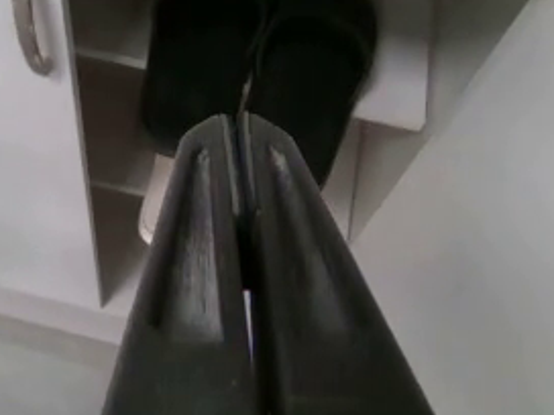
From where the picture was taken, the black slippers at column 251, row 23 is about 533mm away.
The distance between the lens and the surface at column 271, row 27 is 535mm.
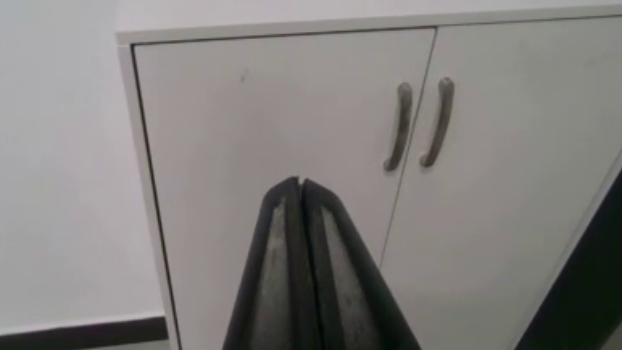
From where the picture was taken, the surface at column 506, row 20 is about 422mm away.
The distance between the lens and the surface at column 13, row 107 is 628mm.
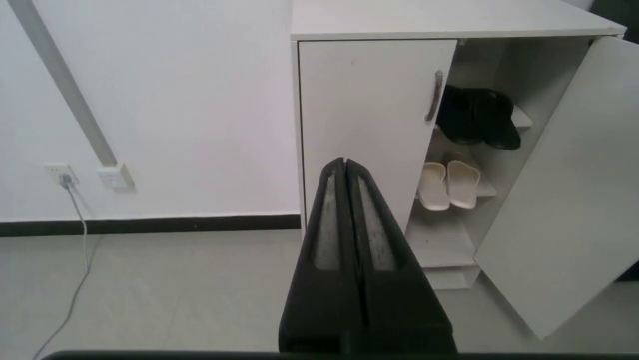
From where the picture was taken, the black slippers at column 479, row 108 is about 634mm away.
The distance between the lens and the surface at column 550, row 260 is 633mm.
